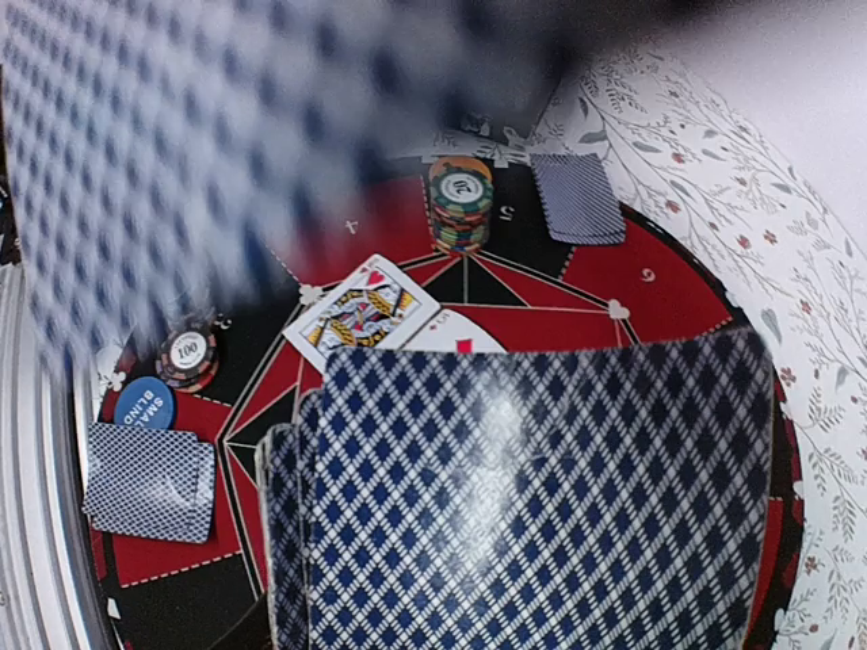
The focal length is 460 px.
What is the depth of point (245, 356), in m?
0.276
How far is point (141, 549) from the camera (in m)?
0.213
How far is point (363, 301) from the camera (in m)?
0.293
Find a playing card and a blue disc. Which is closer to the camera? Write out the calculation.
Playing card: pixel (377, 308), depth: about 29.1 cm
Blue disc: pixel (145, 402), depth: about 25.4 cm
Compare the depths: 25.4 < 29.1
Answer: blue disc
